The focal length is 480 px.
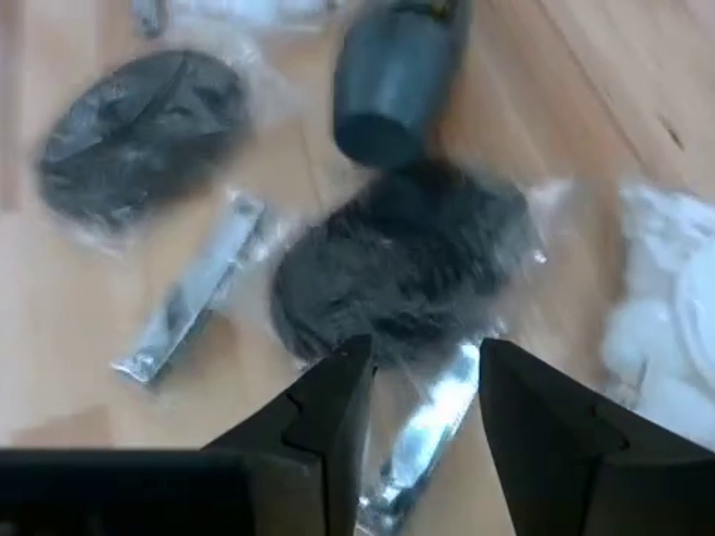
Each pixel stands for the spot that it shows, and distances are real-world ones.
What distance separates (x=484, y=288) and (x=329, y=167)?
0.083 meters

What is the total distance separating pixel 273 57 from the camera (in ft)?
0.762

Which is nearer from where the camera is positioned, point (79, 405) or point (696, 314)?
point (696, 314)

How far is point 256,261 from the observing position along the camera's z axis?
19.2cm

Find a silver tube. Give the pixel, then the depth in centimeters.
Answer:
[416, 425], 15.3 centimeters

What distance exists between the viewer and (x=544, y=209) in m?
0.179

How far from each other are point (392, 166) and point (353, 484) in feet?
0.411

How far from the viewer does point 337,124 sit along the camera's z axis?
0.566 ft

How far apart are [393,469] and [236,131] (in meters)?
0.155

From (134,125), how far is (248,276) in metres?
0.084

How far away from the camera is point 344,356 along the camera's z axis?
0.093 metres

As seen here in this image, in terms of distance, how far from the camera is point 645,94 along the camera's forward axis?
0.190 meters

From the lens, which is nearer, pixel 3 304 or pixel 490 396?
pixel 490 396

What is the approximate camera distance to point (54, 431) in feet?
0.592

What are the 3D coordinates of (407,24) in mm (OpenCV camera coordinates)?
(18, -86, 171)

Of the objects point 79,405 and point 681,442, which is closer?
point 681,442

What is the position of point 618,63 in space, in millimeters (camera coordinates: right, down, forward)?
(109, -86, 197)

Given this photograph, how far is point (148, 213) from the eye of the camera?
209 mm
